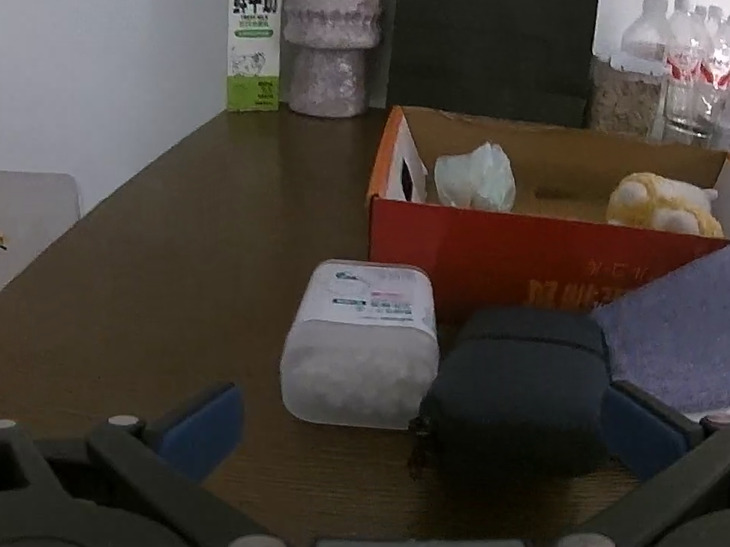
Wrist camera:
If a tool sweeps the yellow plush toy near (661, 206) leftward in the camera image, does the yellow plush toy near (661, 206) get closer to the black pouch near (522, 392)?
yes

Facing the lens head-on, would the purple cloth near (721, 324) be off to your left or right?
left

